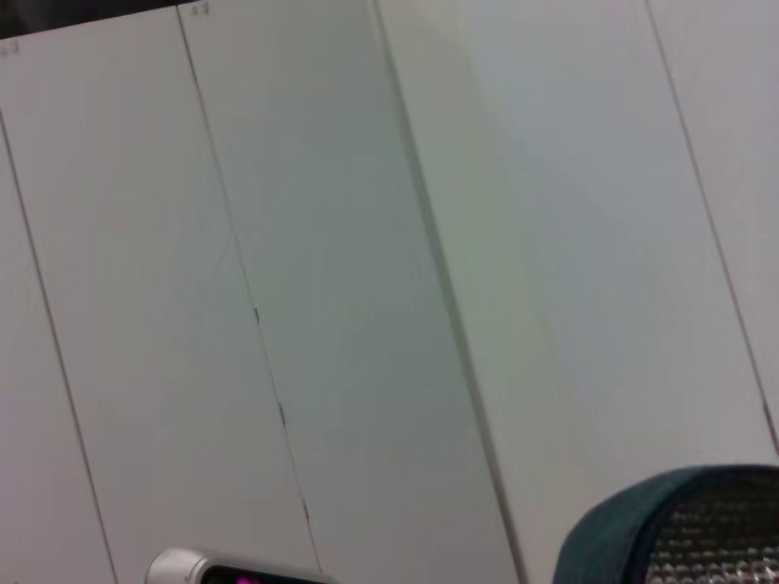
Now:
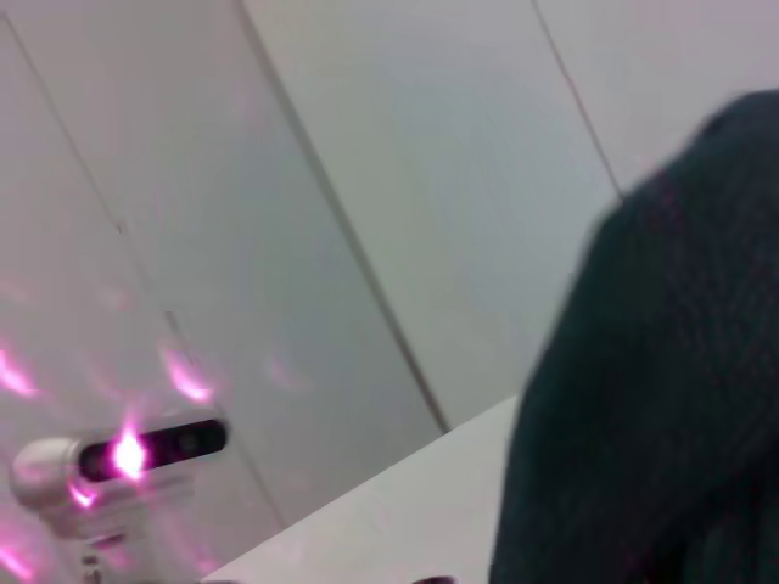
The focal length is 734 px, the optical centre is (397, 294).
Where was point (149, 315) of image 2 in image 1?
[263, 406]
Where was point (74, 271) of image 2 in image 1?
[208, 351]
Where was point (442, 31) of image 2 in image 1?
[605, 211]
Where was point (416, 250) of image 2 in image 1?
[535, 401]
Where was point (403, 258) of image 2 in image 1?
[519, 405]
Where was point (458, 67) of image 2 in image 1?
[615, 246]
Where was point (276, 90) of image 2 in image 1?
[425, 219]
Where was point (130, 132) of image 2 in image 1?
[287, 234]
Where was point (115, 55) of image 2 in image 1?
[289, 166]
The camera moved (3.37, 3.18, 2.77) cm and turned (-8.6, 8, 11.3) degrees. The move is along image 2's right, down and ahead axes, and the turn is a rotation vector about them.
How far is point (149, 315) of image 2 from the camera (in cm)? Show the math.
Same point in image 1: (263, 406)
Lens distortion: small
Without the rotation = (263, 406) rotated by (8.6, -8, -11.3) degrees = (171, 332)
Parallax in x = 171 - 149 = 22 px
Pixels from centre = 171 - 397 = -226 px
Depth = (focal length * move right - pixels from centre * move ahead) / parallax = (734 * 3.37 - (-226) * 2.77) / 22 = (2473.58 - (-626.02)) / 22 = 3099.6 / 22 = 140.9 cm
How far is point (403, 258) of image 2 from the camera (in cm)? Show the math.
Same point in image 1: (519, 405)
Lens distortion: small
Without the rotation = (519, 405) rotated by (8.6, -8, -11.3) degrees = (423, 278)
Parallax in x = 423 - 403 = 20 px
Pixels from centre = 423 - 397 = 26 px
Depth = (focal length * move right - pixels from centre * move ahead) / parallax = (734 * 3.37 - 26 * 2.77) / 20 = (2473.58 - 72.02) / 20 = 2401.56 / 20 = 120.1 cm
